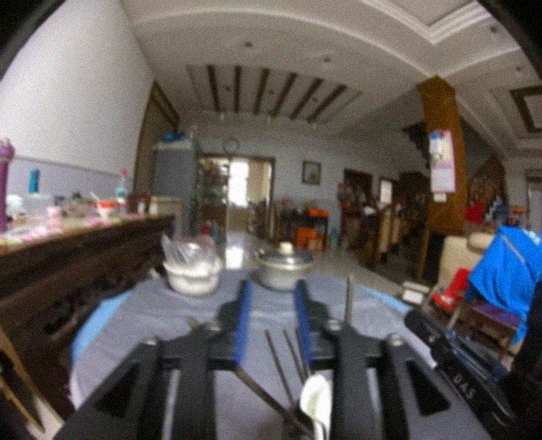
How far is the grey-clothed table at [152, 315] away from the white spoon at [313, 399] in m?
0.43 metres
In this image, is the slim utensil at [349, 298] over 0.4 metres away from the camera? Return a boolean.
false
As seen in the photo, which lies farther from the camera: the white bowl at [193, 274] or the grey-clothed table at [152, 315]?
the white bowl
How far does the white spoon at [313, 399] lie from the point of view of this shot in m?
0.13 metres
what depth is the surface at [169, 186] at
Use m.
2.77 metres
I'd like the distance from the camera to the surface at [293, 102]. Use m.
3.27 metres
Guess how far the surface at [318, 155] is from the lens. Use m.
4.91 metres
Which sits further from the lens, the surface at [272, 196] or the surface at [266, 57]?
the surface at [272, 196]
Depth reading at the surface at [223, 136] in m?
4.47 metres
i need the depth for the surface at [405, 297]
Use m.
1.73 metres
